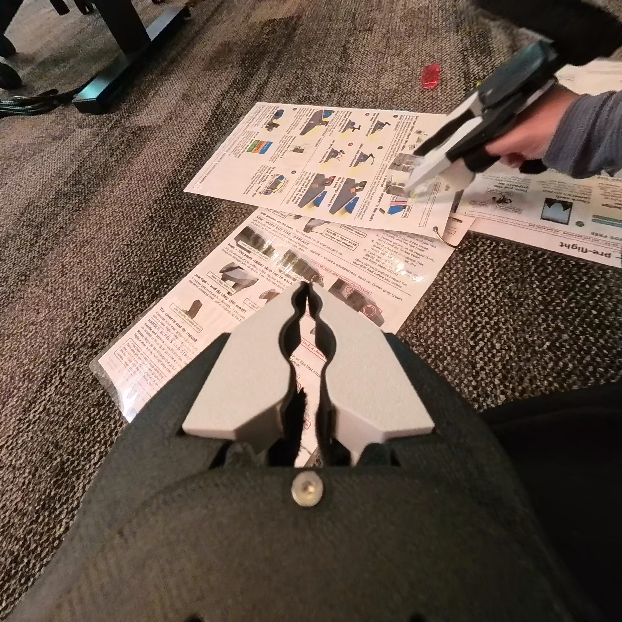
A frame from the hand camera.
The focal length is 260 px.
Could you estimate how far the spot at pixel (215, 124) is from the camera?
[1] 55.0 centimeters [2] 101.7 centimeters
[1]
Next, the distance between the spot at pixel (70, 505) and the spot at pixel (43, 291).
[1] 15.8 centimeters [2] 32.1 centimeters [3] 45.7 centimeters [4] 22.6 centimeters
[2]
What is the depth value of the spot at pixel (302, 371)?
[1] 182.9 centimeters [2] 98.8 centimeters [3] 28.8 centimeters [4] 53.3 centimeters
[3]
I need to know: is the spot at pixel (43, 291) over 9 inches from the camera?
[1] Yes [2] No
[1]
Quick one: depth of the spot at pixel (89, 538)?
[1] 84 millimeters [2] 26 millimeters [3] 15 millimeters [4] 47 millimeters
[4]
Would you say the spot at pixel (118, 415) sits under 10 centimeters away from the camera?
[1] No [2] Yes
[1]
